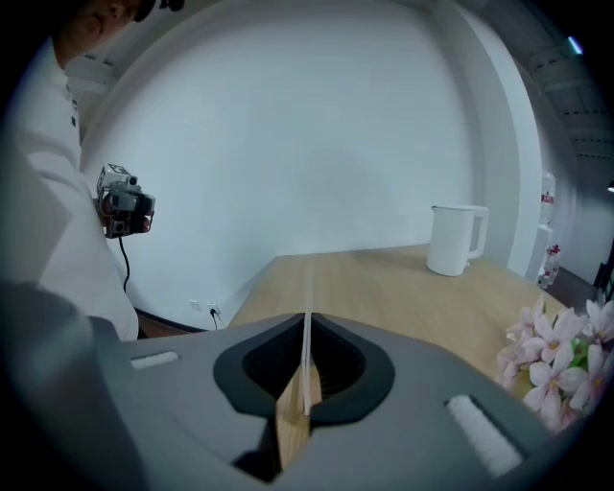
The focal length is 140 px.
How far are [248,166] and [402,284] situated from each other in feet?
2.530

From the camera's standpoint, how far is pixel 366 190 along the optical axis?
596mm

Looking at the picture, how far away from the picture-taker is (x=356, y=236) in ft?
2.168

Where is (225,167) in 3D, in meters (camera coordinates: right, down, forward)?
(-0.402, -0.372, 0.606)

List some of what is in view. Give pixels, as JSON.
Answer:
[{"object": "card", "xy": [307, 327]}, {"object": "wooden holder", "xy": [287, 421]}]

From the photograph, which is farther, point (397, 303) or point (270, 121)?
point (270, 121)

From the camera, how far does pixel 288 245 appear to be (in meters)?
0.697

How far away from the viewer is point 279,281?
1.619ft

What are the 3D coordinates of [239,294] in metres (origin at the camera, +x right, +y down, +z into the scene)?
(-0.426, 0.320, 0.821)

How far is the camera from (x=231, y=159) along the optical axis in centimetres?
59.4

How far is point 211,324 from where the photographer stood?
3.113 ft

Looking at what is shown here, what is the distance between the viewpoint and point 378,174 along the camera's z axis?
22.43 inches

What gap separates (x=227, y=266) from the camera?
765mm

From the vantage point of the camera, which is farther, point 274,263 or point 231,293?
point 231,293

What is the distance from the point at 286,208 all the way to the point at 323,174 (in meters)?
0.226

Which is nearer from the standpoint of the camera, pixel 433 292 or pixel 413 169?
pixel 433 292

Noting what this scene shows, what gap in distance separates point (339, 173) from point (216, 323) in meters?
1.309

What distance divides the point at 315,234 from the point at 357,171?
1.120ft
